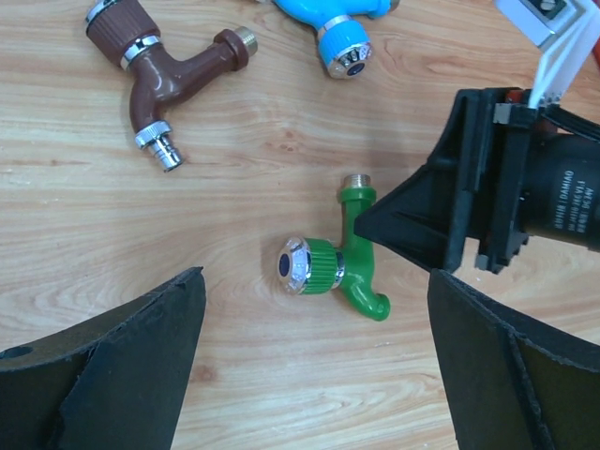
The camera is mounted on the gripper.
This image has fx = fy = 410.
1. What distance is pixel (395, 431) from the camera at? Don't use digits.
thirty centimetres
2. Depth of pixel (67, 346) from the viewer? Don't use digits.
eight centimetres
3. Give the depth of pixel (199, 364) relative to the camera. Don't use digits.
twenty-six centimetres
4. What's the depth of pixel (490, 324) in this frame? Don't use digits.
nine centimetres
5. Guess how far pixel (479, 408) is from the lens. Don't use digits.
ten centimetres
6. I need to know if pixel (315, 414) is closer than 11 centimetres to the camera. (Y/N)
N
